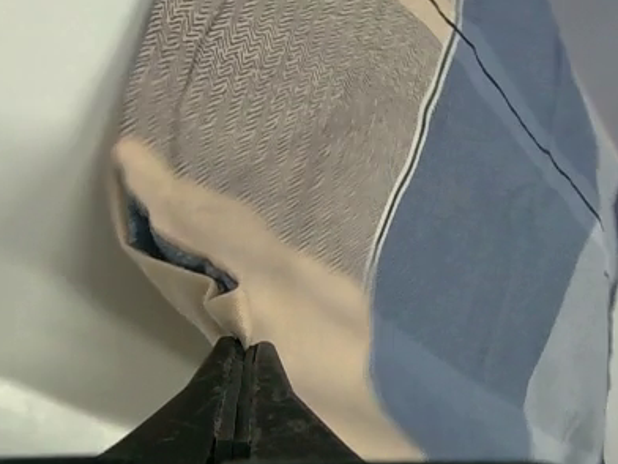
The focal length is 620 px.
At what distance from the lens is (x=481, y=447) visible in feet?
1.230

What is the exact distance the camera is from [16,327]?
18.1 centimetres

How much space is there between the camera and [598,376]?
0.539 metres

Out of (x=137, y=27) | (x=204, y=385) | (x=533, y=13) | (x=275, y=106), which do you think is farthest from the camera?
(x=533, y=13)

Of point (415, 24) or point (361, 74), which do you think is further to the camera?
point (415, 24)

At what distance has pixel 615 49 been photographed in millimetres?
560

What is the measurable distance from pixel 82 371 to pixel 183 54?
12.3cm

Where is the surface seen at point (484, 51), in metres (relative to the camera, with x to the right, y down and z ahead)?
(0.114, -0.117, 0.421)

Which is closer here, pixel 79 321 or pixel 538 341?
pixel 79 321

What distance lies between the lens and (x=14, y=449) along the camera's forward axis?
0.578 feet

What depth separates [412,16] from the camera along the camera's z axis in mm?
351

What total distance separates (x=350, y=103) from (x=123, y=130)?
12.6 cm

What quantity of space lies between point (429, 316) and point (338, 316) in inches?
3.38

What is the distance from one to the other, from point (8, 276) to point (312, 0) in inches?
7.35

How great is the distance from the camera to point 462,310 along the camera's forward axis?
37.6 centimetres

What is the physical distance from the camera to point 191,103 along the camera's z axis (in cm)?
23.4

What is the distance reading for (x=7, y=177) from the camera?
0.607 feet

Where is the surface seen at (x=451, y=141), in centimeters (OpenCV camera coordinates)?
(8.4, -5.3, 37.8)

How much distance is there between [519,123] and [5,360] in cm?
38.4

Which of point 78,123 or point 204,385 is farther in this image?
point 78,123

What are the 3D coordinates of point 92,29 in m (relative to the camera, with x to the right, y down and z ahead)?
(-0.075, -0.069, 0.213)

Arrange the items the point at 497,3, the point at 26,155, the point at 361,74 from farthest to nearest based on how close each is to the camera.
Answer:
the point at 497,3 → the point at 361,74 → the point at 26,155

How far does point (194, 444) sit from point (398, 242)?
257 millimetres
